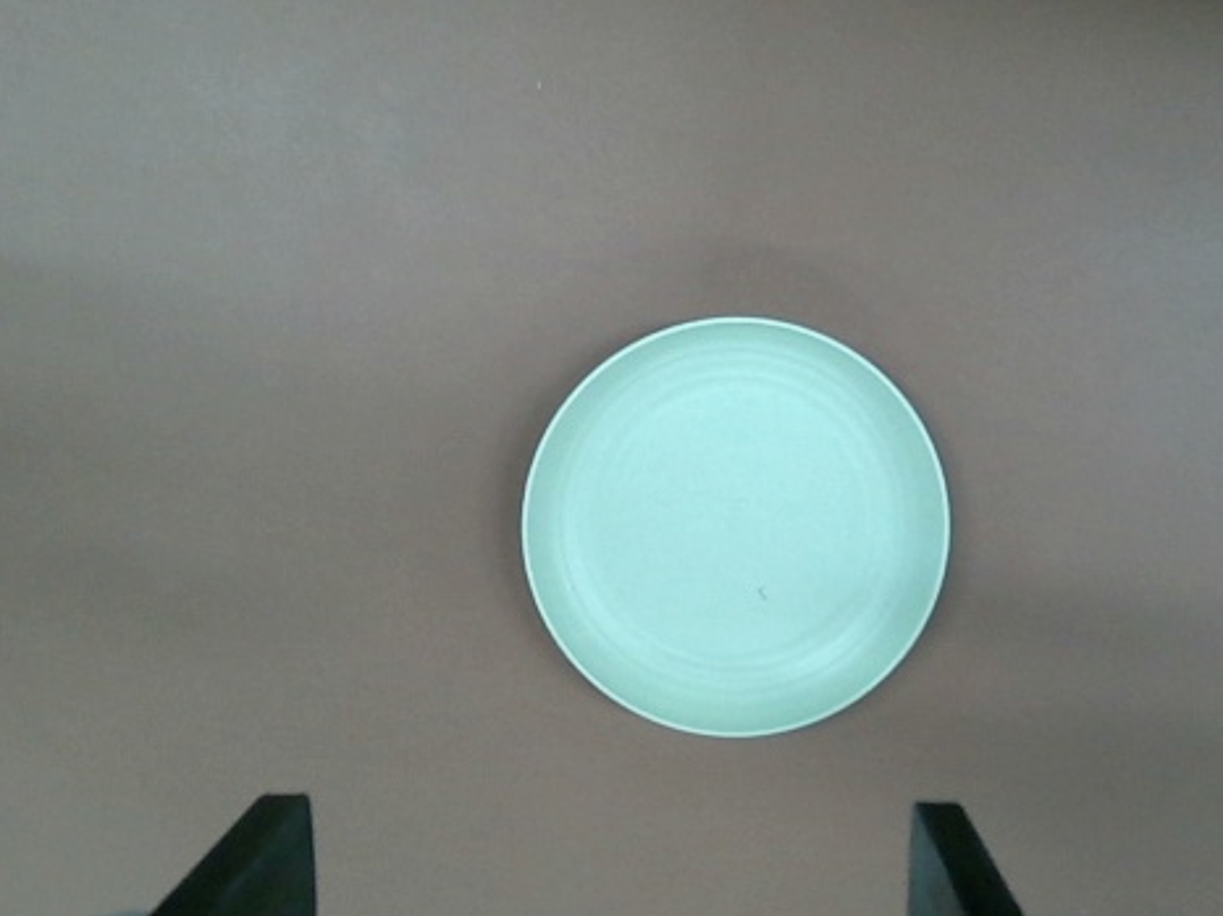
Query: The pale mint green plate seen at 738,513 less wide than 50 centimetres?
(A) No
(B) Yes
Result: B
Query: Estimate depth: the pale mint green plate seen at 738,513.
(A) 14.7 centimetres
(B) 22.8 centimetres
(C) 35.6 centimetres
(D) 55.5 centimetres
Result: D
